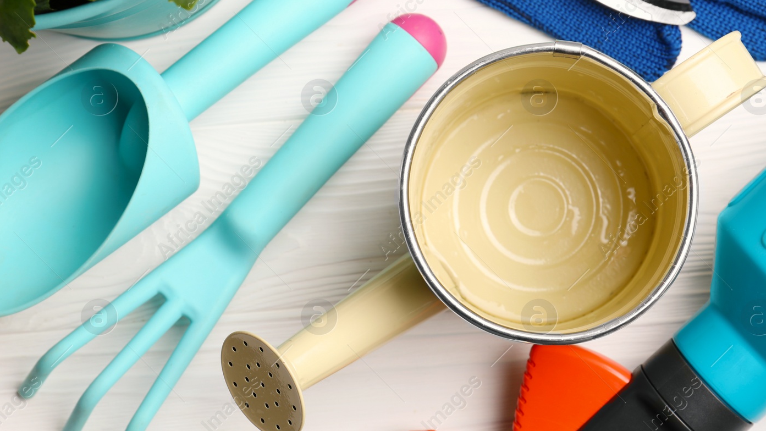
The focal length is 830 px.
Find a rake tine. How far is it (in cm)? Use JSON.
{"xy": [158, 397], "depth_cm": 39.8}
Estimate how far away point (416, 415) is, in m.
0.430
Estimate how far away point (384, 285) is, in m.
0.376
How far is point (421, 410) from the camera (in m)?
0.430
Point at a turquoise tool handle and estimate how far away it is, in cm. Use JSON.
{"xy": [330, 135], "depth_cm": 39.9}
